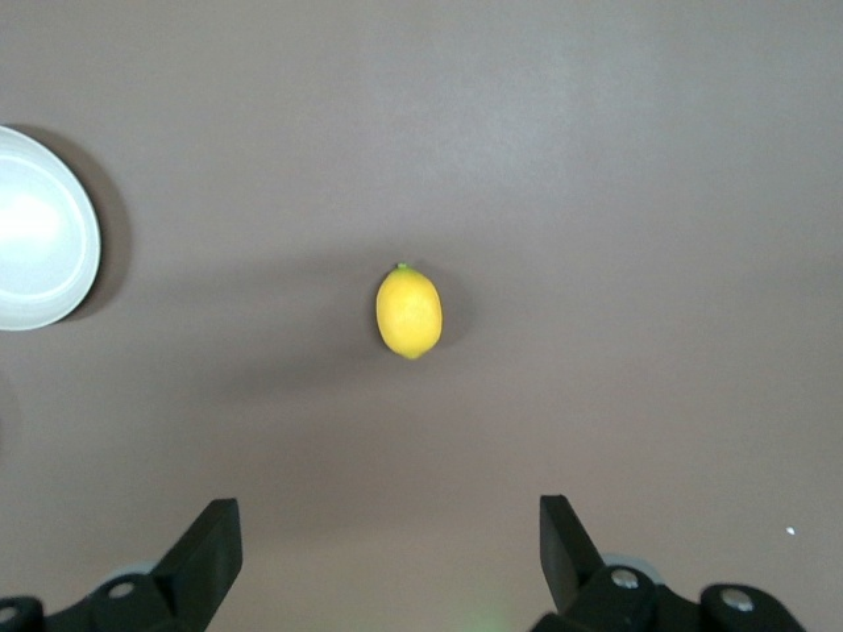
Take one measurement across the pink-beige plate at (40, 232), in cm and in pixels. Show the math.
True size ≈ 17.1 cm
Edge pixels: (50, 150), (50, 323)
Size in the image = 323 - 150 = 173 px
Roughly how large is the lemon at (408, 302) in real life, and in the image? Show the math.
True size ≈ 9.1 cm
Edge pixels: (408, 265), (408, 358)
Size in the image = 358 - 265 = 93 px
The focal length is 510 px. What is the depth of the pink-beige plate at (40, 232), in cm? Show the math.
Depth = focal length * true size / size in the image = 510 * 17.1 / 173 = 50.4 cm
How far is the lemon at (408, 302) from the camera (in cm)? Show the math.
Depth = focal length * true size / size in the image = 510 * 9.1 / 93 = 49.9 cm
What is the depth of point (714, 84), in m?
0.480
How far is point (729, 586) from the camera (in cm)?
10.1
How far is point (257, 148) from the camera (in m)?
0.496
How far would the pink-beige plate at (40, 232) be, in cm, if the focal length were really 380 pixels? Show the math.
Depth = focal length * true size / size in the image = 380 * 17.1 / 173 = 37.6 cm
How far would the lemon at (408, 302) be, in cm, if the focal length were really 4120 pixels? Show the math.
Depth = focal length * true size / size in the image = 4120 * 9.1 / 93 = 403.1 cm
